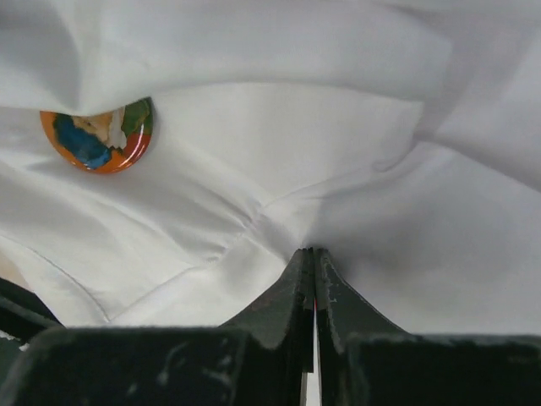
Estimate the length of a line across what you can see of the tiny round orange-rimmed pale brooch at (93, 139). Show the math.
Real span ≈ 3.9 cm
Opposite edges: (53, 145), (151, 132)
Span in pixels = √((151 − 53)² + (145 − 132)²) = 99 px
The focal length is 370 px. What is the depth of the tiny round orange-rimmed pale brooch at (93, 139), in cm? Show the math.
Depth = focal length × real span / span in pixels = 370 × 3.9 / 99 = 14.6 cm
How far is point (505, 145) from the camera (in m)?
0.118
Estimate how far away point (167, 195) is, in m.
0.150
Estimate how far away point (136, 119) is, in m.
0.134
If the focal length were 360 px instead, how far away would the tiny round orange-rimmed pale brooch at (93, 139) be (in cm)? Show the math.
Depth = focal length × real span / span in pixels = 360 × 3.9 / 99 = 14.2 cm
